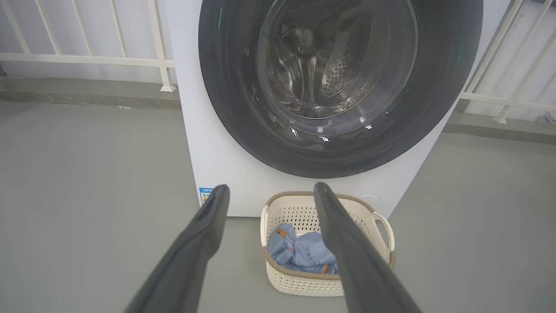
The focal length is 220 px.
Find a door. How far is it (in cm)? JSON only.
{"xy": [443, 87], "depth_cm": 38.3}
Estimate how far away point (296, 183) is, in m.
0.545
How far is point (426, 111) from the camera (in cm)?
40.8
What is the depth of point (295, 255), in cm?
50.2
